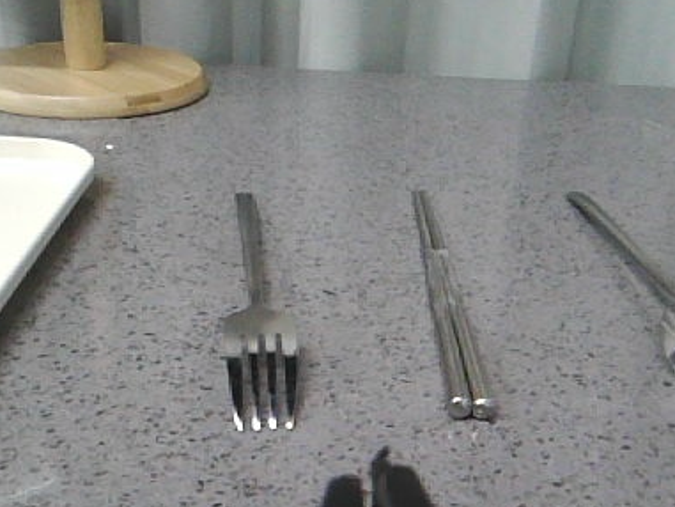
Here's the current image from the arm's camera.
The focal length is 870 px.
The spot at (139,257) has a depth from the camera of 35 centimeters.
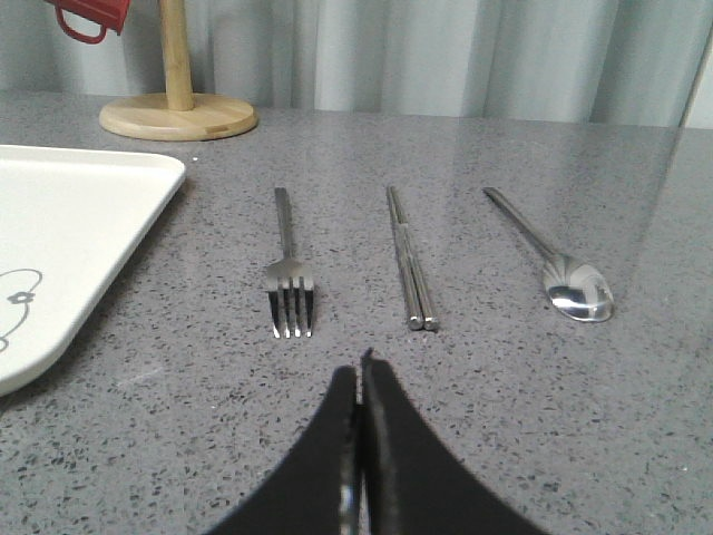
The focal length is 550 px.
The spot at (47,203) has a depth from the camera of 36 centimeters.
